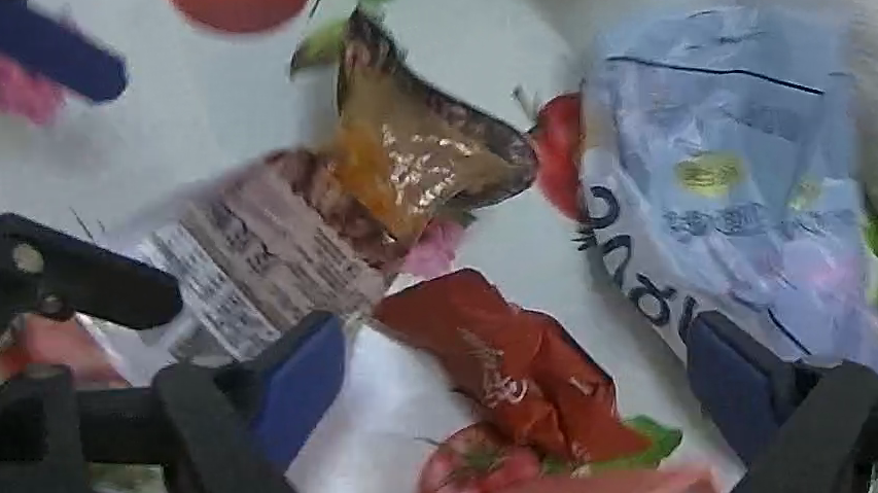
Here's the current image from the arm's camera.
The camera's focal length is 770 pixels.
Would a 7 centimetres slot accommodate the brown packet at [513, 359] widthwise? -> Yes
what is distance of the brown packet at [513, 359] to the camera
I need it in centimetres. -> 28.4 centimetres
